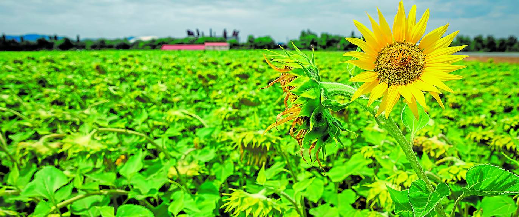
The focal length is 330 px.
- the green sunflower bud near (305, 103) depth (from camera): 50.8 cm
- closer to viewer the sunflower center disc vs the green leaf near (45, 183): the sunflower center disc
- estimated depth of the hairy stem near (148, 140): 110.7 cm
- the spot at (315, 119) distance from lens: 51.1 cm
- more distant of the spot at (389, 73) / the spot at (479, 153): the spot at (479, 153)
